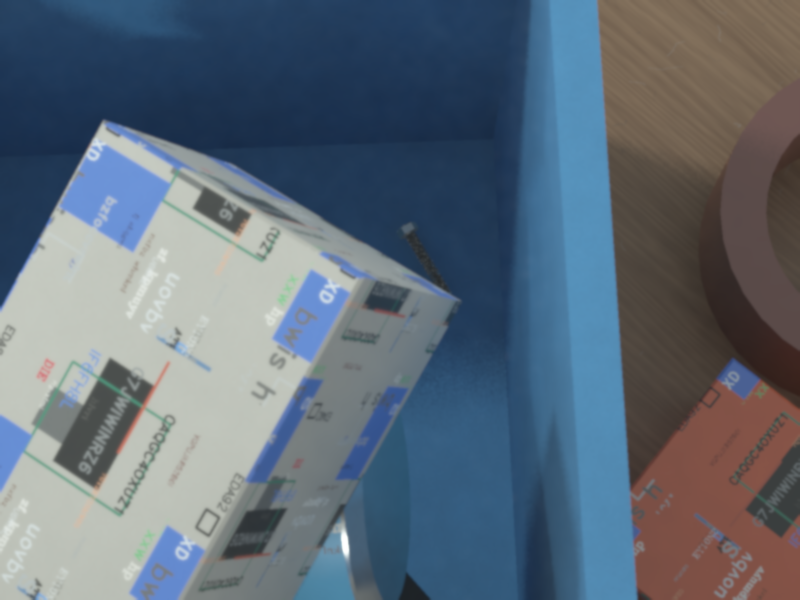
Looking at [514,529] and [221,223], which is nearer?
[221,223]

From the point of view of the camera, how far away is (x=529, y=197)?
58.8cm

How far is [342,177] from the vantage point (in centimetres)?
72.4

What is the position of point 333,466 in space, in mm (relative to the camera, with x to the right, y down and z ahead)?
(-15, 38, 490)

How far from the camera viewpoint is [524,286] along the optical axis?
617 mm

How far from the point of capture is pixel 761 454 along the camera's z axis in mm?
640

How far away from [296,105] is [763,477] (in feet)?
0.612

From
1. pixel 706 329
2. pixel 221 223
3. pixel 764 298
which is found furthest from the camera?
pixel 706 329

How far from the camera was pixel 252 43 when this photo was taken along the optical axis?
2.068 feet

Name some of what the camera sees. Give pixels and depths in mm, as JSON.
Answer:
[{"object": "bolt", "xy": [422, 254], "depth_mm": 713}]

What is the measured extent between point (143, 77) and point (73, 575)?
0.776 ft

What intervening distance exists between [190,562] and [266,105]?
0.868 feet

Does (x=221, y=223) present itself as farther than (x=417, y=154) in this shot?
No

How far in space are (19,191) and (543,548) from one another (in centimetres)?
23.8

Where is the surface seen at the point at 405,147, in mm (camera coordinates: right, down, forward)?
(2, -51, 727)

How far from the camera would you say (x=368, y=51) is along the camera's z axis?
641mm

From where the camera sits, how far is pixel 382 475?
550mm

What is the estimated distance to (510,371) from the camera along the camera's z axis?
68.7cm
